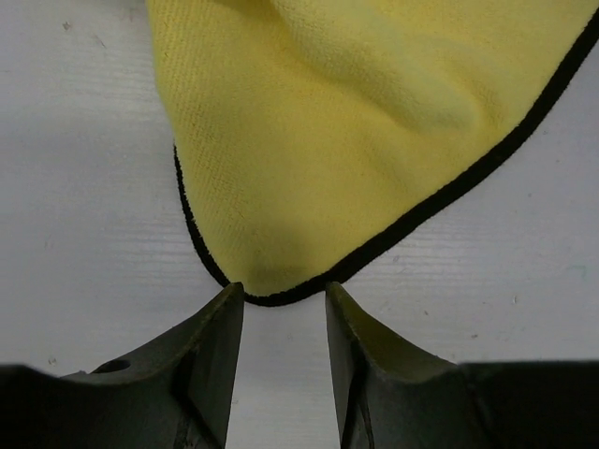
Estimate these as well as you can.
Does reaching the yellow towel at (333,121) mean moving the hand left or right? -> right
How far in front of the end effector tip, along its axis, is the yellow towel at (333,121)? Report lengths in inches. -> 2.4 in
